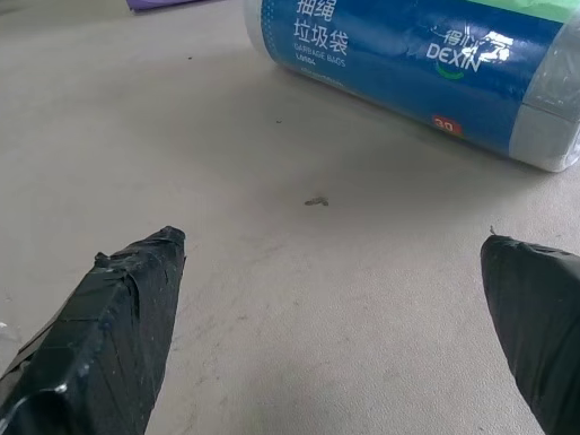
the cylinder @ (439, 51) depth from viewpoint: 16 centimeters
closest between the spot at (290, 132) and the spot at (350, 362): the spot at (350, 362)
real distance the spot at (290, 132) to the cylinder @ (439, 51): 7 centimeters
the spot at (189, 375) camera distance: 13 centimeters
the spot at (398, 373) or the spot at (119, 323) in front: the spot at (119, 323)
